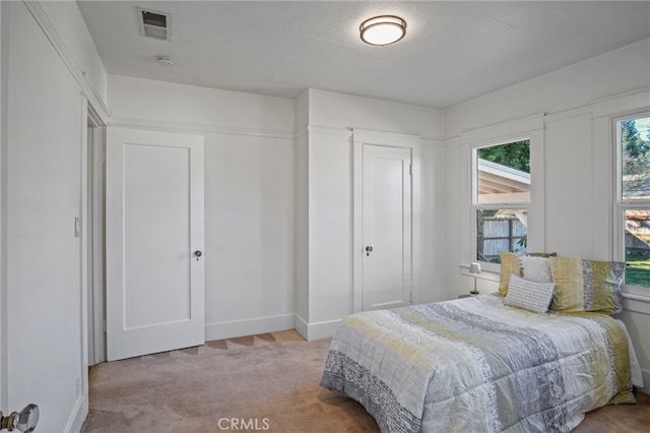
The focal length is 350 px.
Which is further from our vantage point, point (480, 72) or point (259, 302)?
point (259, 302)

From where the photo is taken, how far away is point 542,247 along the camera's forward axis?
3328mm

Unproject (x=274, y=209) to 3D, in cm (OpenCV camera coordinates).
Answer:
(-57, -8, 396)

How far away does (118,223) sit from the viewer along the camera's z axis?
321 cm

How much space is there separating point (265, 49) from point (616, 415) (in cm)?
362

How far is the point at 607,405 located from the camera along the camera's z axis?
2.42 metres

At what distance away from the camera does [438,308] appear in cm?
277

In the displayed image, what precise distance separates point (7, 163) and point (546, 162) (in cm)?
385

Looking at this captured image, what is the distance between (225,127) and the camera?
371 centimetres

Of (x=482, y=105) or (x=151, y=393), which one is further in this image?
(x=482, y=105)

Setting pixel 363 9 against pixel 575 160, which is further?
pixel 575 160

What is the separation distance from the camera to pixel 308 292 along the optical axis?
12.2 ft

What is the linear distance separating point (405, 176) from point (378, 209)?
56 centimetres

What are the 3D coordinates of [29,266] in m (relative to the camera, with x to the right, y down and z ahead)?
(-1.24, 0.21, 1.46)

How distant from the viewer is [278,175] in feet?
13.0

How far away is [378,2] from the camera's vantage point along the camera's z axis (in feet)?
6.99

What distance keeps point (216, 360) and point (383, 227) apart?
88.3 inches

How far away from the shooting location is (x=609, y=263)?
8.98 ft

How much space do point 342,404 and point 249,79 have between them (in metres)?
2.96

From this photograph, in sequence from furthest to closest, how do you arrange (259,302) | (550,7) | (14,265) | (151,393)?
(259,302), (151,393), (550,7), (14,265)

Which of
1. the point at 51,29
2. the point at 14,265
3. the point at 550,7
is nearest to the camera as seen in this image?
the point at 14,265

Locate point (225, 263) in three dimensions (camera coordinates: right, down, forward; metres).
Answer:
(-1.06, 0.51, 3.73)

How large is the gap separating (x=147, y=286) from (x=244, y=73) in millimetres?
2213
